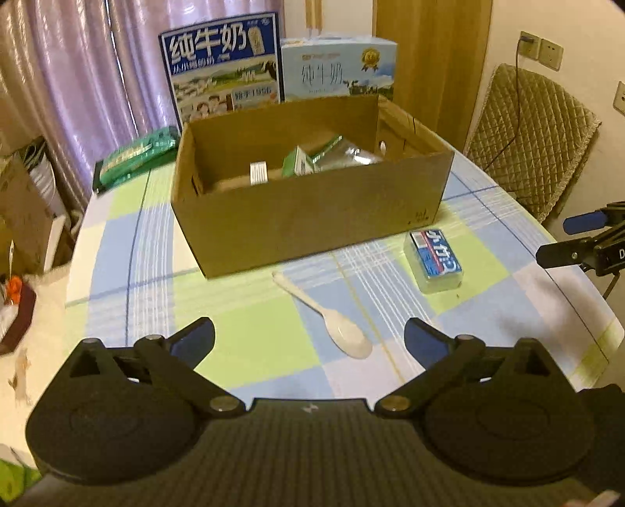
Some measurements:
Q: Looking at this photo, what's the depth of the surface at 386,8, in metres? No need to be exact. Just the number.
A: 0.55
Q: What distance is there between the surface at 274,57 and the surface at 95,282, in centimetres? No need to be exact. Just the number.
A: 51
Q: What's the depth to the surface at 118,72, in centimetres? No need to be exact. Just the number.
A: 95
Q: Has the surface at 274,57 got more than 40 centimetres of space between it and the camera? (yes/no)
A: Yes.
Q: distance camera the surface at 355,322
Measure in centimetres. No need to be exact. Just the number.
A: 32
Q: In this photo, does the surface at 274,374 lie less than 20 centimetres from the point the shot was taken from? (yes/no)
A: No.
